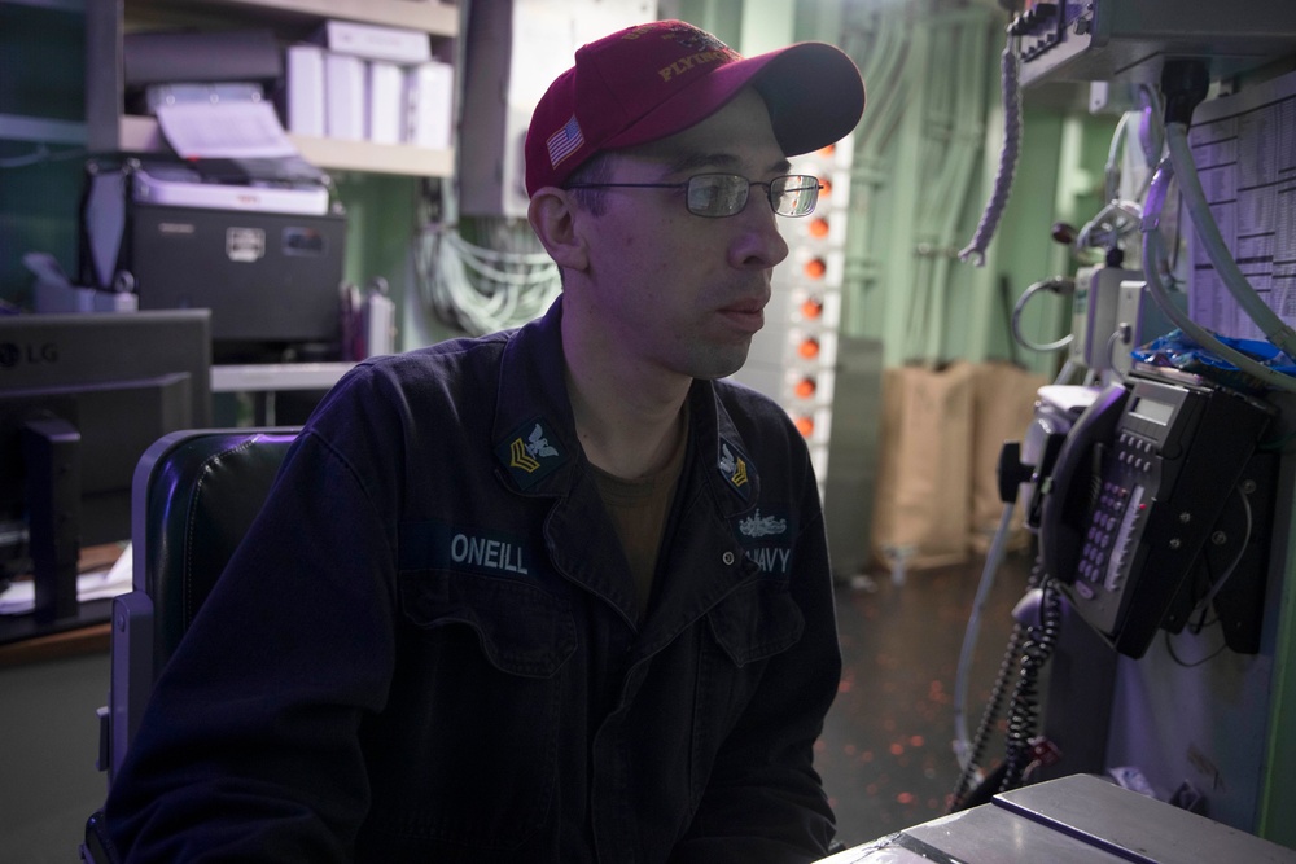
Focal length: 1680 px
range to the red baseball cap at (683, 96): 125.4cm
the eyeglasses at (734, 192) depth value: 127.7cm
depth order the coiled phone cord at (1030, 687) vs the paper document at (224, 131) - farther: The paper document
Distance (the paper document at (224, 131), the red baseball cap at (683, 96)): 130.5cm
